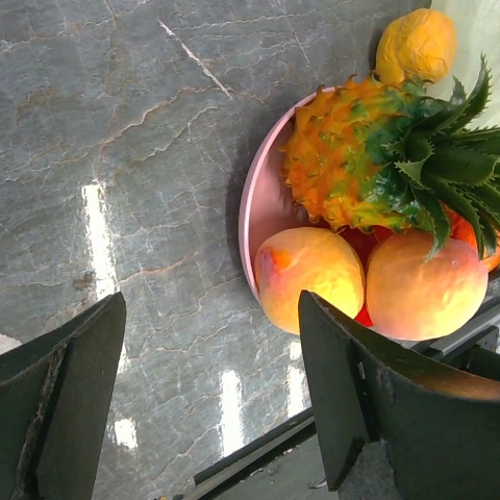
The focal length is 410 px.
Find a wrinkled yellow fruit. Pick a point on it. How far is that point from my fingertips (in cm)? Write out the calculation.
Where the fingertips would meet: pixel (210, 302), depth: about 14.9 cm
Wrinkled yellow fruit: pixel (419, 42), depth: about 32.0 cm
Ahead = object depth - fingertip depth = 32.0 - 14.9 = 17.1 cm
Right of the fingertips: about 16.3 cm
Down from the fingertips: about -18.5 cm
Distance = sqrt(ahead^2 + right^2 + down^2) = sqrt(17.1^2 + 16.3^2 + (-18.5)^2) = 30.0 cm
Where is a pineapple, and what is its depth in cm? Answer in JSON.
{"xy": [379, 155], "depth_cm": 22.1}
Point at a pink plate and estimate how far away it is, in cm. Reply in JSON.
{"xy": [268, 213], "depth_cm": 31.2}
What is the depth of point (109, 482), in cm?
28.4
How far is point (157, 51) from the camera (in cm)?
24.3
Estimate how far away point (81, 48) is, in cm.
21.8
